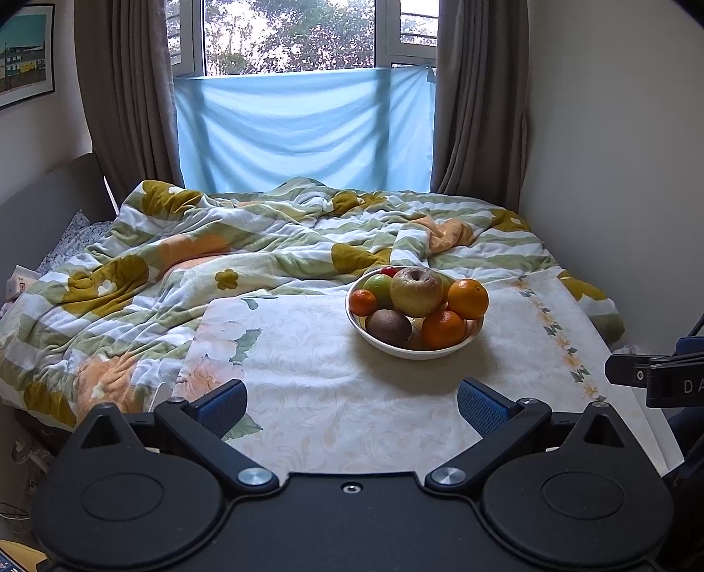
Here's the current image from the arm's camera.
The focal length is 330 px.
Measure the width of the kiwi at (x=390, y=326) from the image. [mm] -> Approximately 58 mm.
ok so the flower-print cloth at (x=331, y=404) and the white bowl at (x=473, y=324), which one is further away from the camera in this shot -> The white bowl.
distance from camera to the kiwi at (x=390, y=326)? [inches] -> Approximately 16 in.
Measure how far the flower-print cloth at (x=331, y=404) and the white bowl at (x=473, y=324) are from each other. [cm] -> Approximately 22 cm.
